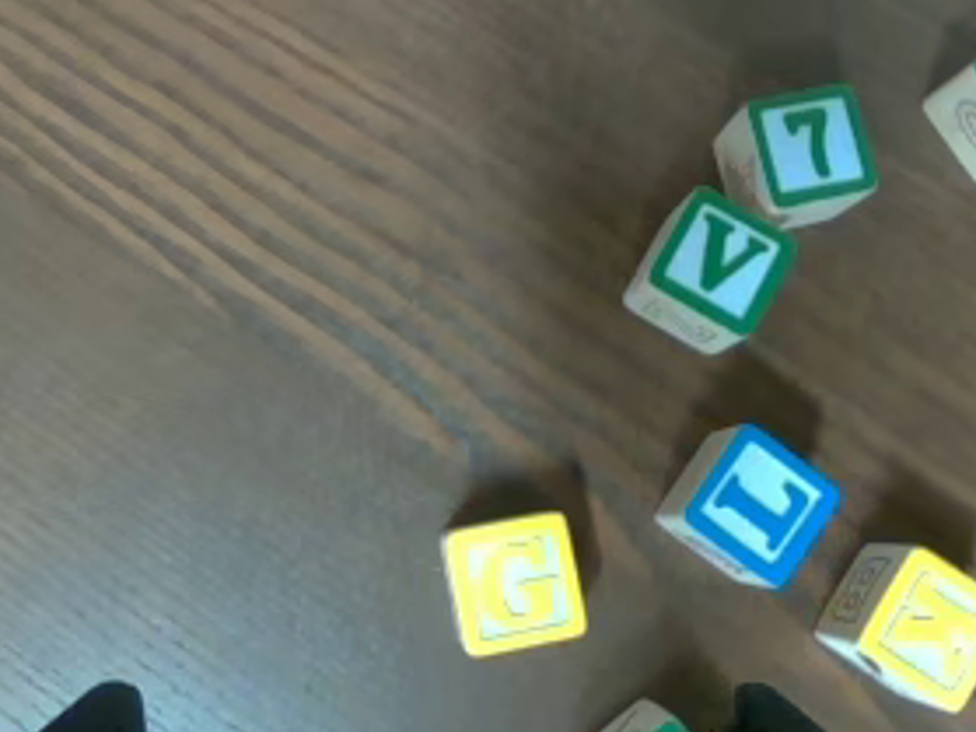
The width across the yellow-faced cube near x=508, y=558 works out to three centimetres.
The span of the green-framed cube near x=799, y=166 from edge to edge is four centimetres.
The direct distance between the yellow-faced cube near x=508, y=558 and the green-framed cube near x=799, y=166 works out to thirteen centimetres.
